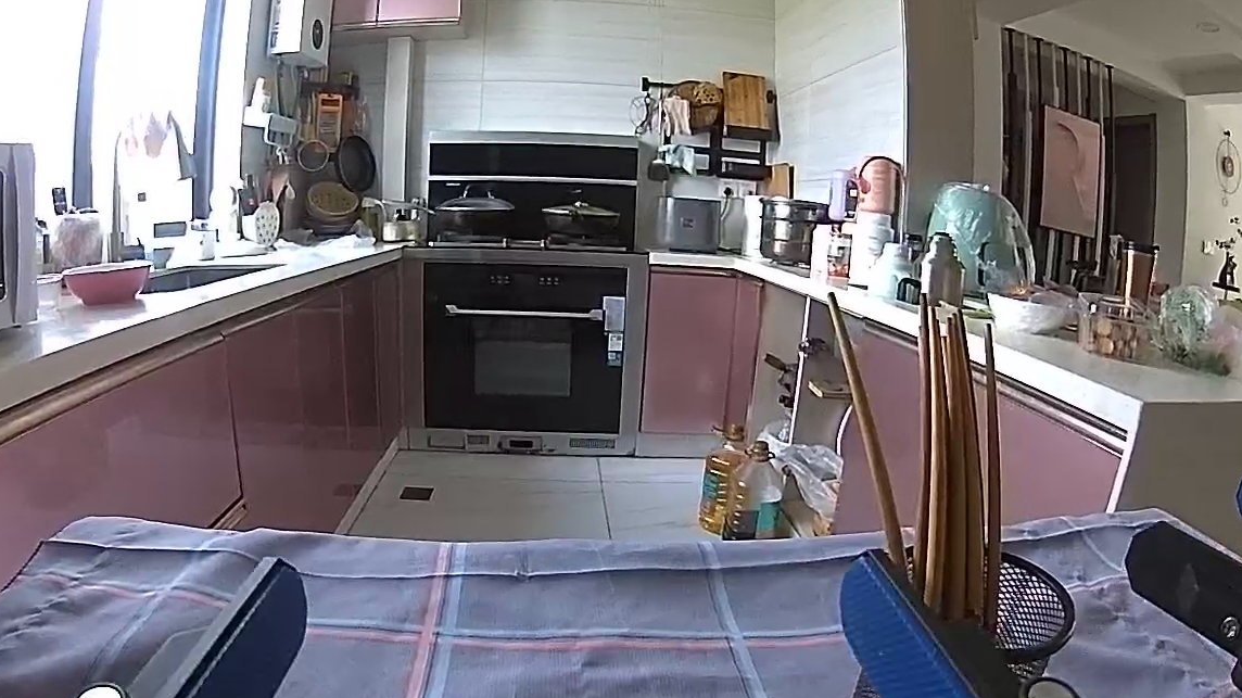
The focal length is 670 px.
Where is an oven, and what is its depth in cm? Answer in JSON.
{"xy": [533, 342], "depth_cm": 249.1}
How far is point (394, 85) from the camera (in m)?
2.703
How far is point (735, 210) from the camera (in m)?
2.831
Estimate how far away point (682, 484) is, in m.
2.369
